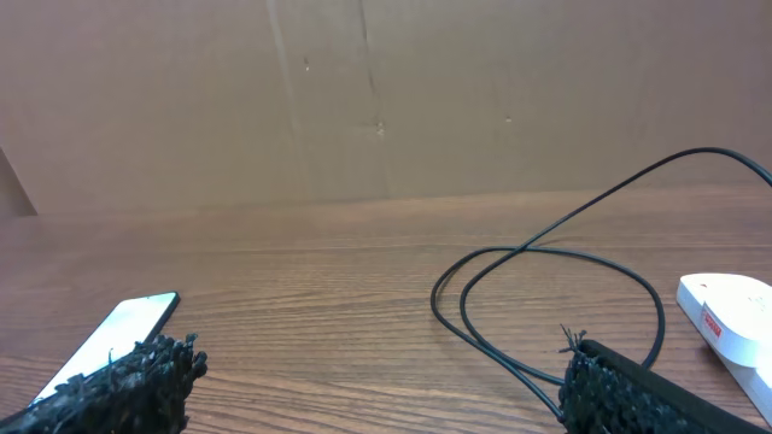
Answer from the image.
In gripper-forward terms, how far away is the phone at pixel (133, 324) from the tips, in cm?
25.7 cm
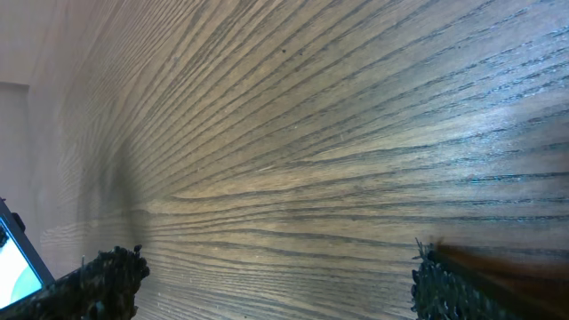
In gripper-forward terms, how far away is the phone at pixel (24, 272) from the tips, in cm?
8.3 cm
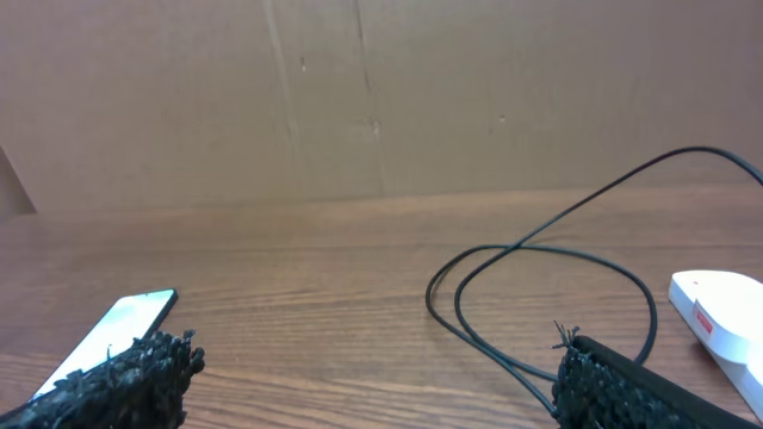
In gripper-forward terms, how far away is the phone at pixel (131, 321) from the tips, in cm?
25.8 cm
